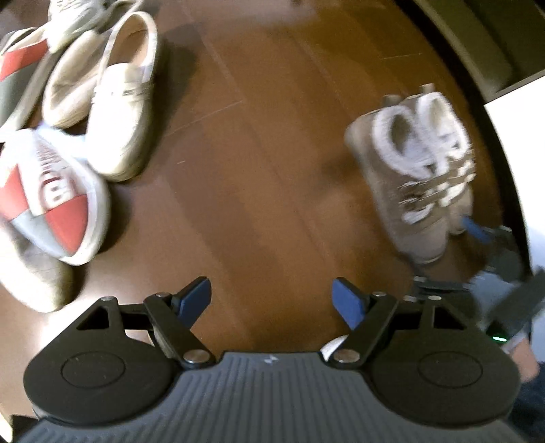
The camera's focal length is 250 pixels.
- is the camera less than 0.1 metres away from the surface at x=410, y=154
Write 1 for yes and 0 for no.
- 0
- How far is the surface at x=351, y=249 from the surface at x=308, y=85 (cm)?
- about 23.9 centimetres
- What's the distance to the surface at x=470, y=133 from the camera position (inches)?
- about 15.4 inches
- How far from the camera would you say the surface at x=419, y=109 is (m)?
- about 0.272 metres
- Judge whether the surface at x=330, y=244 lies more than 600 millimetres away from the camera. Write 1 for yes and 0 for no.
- 0
